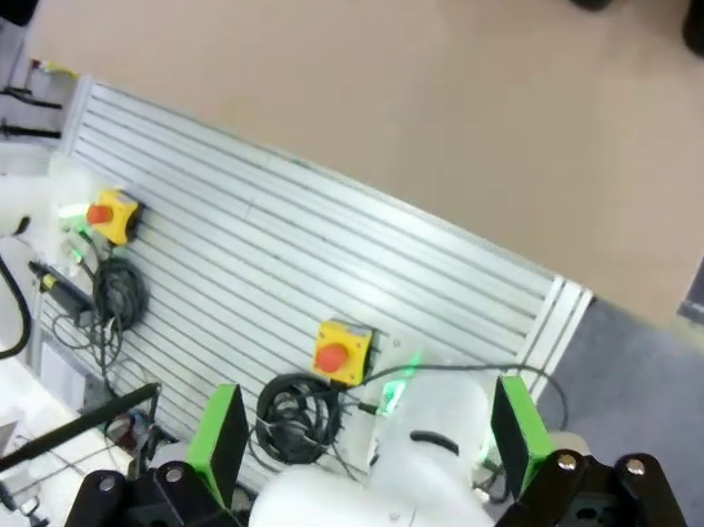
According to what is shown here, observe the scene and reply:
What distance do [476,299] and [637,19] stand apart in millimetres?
435

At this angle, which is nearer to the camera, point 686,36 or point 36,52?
point 686,36

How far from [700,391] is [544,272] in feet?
3.731

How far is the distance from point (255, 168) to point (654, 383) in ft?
4.453

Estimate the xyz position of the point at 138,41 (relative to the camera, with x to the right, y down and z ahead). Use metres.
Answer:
(-0.335, -0.345, 0.623)

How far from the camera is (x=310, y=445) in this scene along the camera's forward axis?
2.395 feet

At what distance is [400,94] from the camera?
51.7 cm

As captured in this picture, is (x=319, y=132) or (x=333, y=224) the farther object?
(x=333, y=224)

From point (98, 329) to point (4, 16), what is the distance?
5.188 ft

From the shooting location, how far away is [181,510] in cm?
8.3

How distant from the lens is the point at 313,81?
0.546 m

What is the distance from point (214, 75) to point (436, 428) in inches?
21.10

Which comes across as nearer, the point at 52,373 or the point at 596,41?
the point at 596,41

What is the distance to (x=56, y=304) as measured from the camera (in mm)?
911

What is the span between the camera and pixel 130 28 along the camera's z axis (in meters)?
0.625

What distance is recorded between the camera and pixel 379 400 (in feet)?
2.264

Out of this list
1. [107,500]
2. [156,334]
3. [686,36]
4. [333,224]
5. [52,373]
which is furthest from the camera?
[52,373]

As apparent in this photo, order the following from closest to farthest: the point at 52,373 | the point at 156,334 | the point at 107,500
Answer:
the point at 107,500, the point at 156,334, the point at 52,373

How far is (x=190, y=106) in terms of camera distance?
1.983 ft

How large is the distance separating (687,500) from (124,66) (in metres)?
2.072

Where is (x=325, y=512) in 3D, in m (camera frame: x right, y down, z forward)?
(-0.023, 0.206, 0.351)

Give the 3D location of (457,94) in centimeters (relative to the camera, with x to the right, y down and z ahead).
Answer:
(11.8, -19.1, 49.7)

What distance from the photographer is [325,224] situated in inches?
27.98
